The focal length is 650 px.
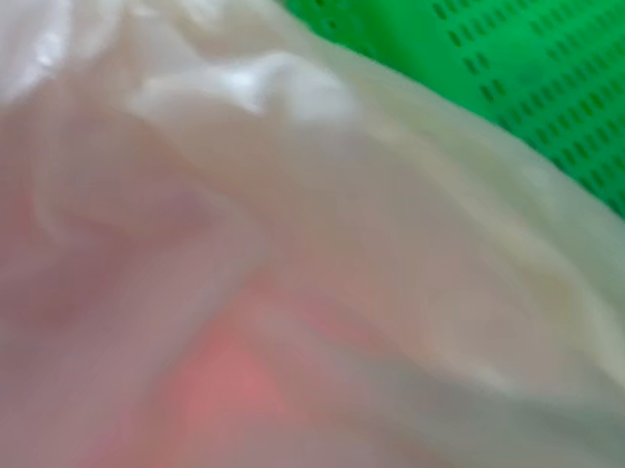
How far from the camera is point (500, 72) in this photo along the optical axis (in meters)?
0.299

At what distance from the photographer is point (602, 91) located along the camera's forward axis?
0.325m

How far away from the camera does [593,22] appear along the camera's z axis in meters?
0.330

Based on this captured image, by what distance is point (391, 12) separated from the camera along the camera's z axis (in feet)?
0.491

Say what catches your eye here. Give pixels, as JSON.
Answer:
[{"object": "red glow", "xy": [225, 377]}]

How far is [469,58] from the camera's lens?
0.954 ft

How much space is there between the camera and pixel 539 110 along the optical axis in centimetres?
30.6
